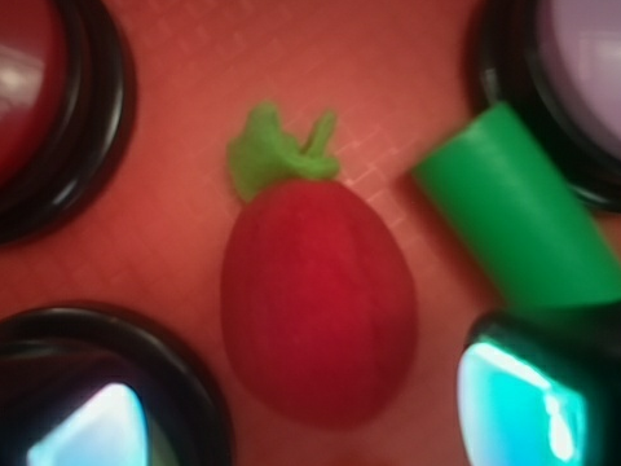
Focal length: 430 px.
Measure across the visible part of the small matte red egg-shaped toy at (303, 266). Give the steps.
Physical size ≈ 3.9 cm
Edge pixels: (224, 266), (408, 266)
Apparent size = 408 - 224 = 184 px
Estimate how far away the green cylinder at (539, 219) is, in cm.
10.3
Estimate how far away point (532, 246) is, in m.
0.10
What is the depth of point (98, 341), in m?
0.11
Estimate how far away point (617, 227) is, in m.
0.13
